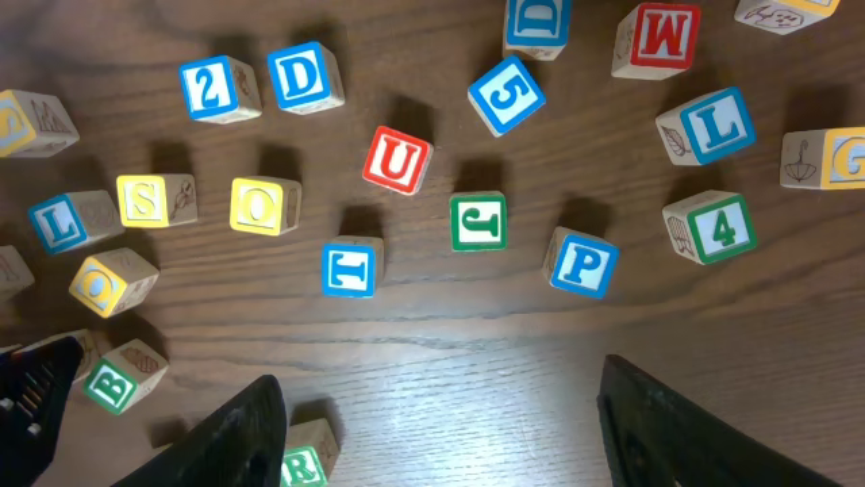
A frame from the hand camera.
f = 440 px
- Which side edge, left or right, could the yellow cube at (154, 195) reach only after the longer sideways trip?
- right
- Which answer, right or left, is the mistaken side of the gripper where the yellow-faced cube at (265, 196) sits in the camera view?
- right
- Looking at this photo's reflection in a mirror, which side of the picture is the yellow-faced cube at (265, 196) on, right or left?
- right
